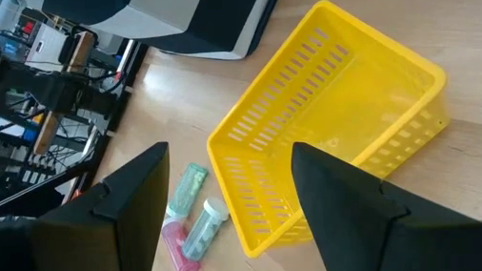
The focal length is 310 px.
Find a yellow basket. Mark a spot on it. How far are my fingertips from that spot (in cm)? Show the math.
Where the fingertips would meet: pixel (235, 155), depth ≈ 10.9 cm
Yellow basket: pixel (343, 94), depth ≈ 24.8 cm
Forward = object depth − fingertip depth = 24.8 − 10.9 = 13.9 cm
Right of the fingertips ≈ 10.1 cm
Down from the fingertips ≈ -2.5 cm
Total distance = √(forward² + right² + down²) = √(13.9² + 10.1² + (-2.5)²) = 17.4 cm
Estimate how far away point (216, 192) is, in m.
0.336
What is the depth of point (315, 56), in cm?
24.7
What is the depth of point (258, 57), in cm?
36.0
